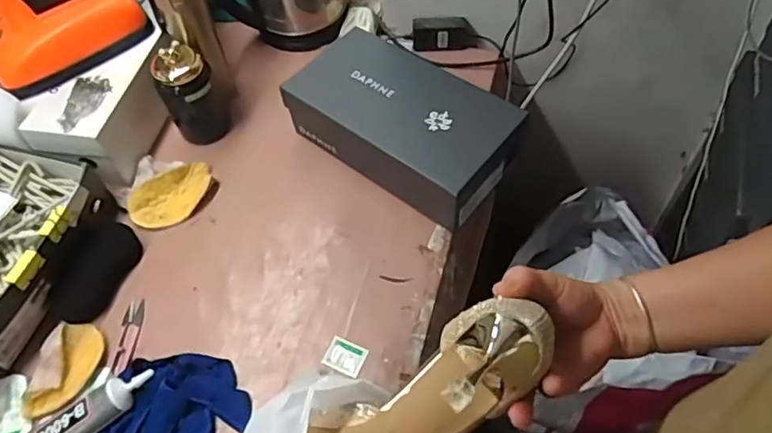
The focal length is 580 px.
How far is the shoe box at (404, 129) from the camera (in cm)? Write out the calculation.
Opposite edges: (311, 60), (499, 181)
Actual size ≈ 30.8 cm
Size in the image = √((499 - 311)² + (181 - 60)²) = 224 px
Distance = focal length × actual size / size in the image = 580 × 30.8 / 224 = 79.8 cm
